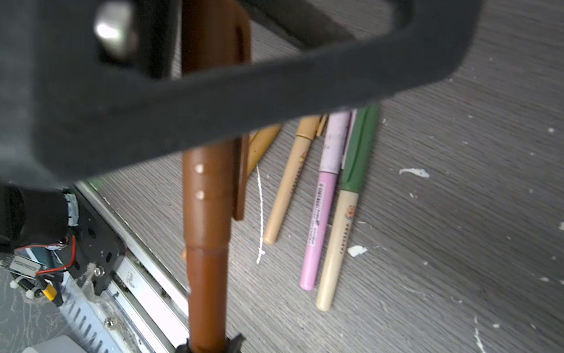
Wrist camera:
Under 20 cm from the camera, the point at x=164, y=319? nope
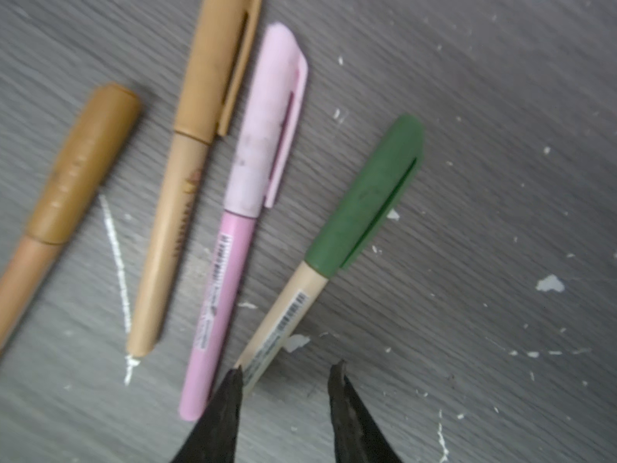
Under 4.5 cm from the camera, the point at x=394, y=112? nope
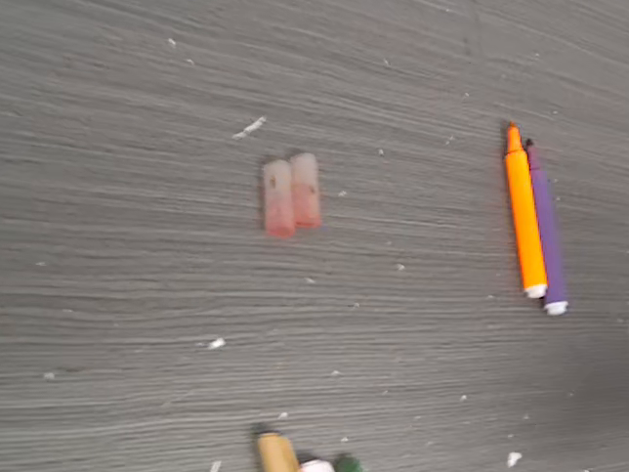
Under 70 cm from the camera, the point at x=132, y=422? yep
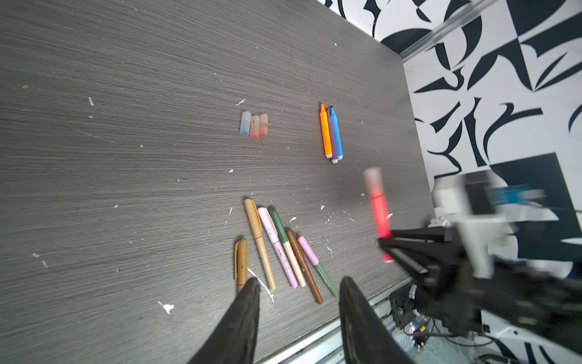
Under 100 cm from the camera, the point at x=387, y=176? yep
